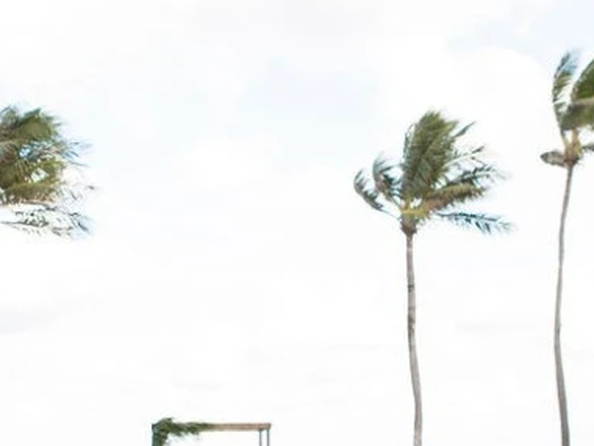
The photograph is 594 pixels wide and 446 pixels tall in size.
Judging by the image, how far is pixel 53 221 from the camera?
34788 mm

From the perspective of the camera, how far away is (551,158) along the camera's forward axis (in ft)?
114

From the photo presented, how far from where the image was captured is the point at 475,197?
36.8 meters

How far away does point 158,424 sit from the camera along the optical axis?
33.7m

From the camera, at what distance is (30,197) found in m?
34.1
